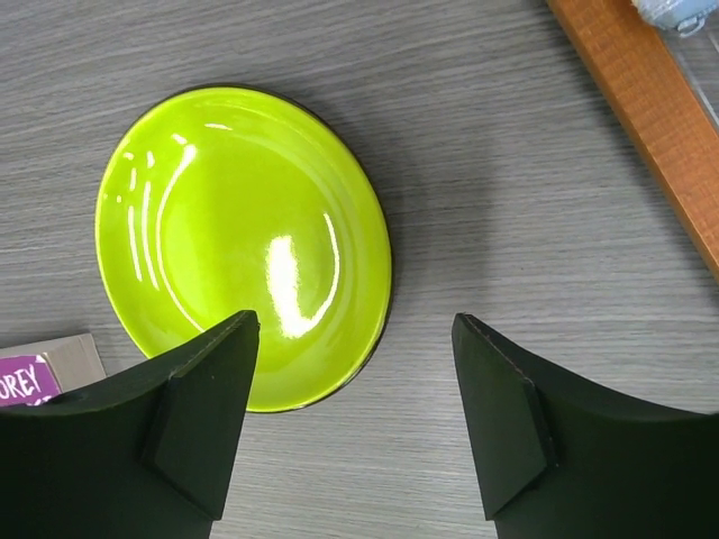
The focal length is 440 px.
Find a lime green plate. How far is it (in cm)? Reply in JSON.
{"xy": [236, 204], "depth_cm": 21.2}
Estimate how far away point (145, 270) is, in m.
0.225
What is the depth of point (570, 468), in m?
0.066
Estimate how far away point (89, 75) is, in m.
0.226
